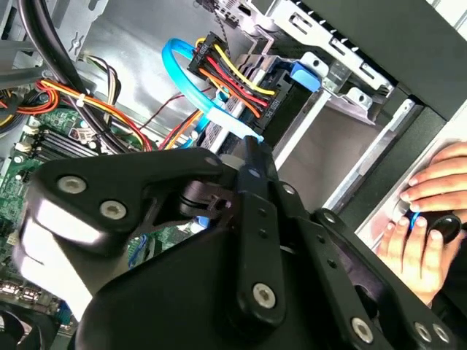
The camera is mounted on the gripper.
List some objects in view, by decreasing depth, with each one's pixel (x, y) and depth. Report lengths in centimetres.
1. black cable bundle: [107, 69], 24.4 cm
2. black cable bundle: [35, 17], 16.4 cm
3. black power connector: [199, 60], 16.3 cm

